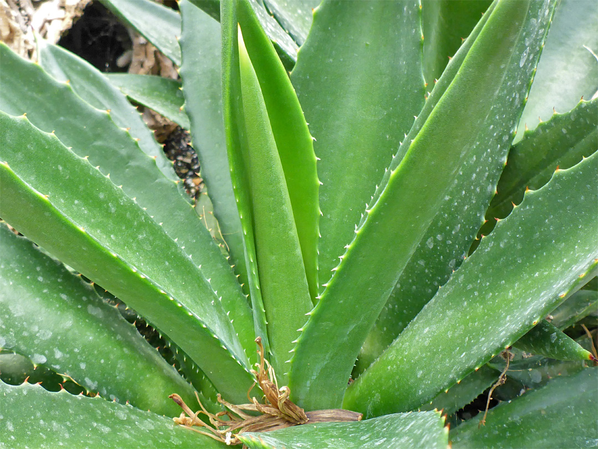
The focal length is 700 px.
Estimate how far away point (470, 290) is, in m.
0.614
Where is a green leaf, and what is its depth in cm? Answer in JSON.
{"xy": [272, 222], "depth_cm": 59.8}
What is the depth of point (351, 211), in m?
0.663
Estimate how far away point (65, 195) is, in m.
0.593
